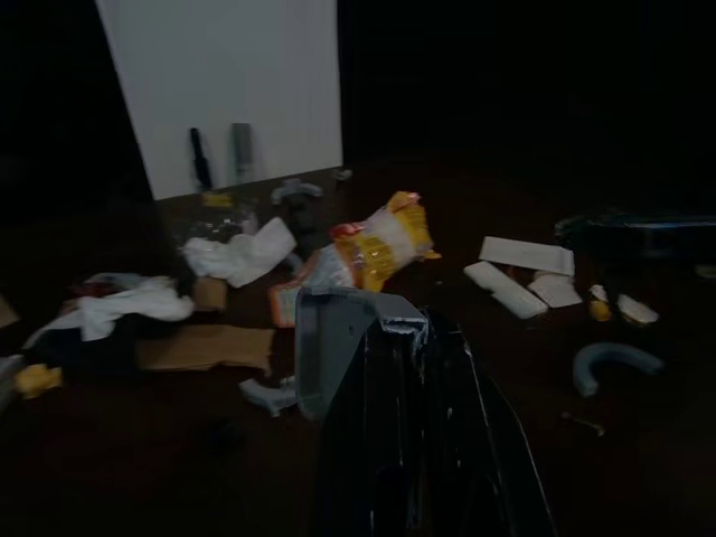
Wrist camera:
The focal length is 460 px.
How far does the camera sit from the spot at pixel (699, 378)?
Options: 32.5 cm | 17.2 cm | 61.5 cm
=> 32.5 cm
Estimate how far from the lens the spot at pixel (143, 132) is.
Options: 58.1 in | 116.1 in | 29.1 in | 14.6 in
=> 29.1 in
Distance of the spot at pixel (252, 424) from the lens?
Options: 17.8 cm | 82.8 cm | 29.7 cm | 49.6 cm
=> 29.7 cm
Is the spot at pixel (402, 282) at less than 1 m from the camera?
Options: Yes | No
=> Yes
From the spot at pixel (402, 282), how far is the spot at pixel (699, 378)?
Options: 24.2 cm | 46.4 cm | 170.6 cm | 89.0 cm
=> 24.2 cm
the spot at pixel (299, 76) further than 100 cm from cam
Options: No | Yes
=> No
